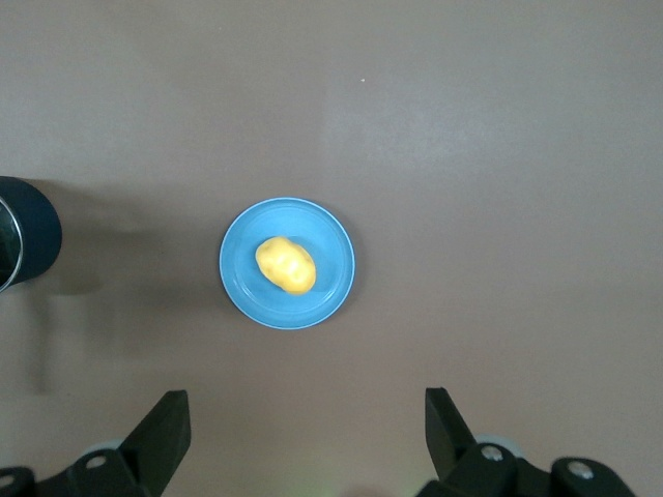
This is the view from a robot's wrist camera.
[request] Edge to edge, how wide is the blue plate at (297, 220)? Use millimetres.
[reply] Roughly 196 millimetres.
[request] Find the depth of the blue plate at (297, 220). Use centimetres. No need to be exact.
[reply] Roughly 58 centimetres.
